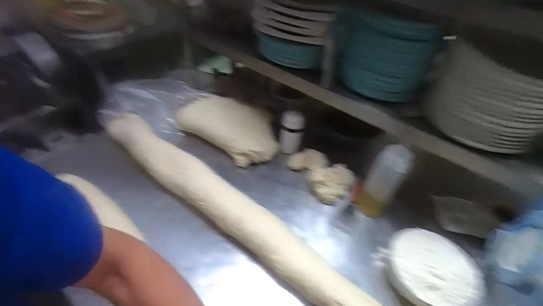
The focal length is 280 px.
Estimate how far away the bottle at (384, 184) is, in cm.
76.0
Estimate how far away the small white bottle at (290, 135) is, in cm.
96.5
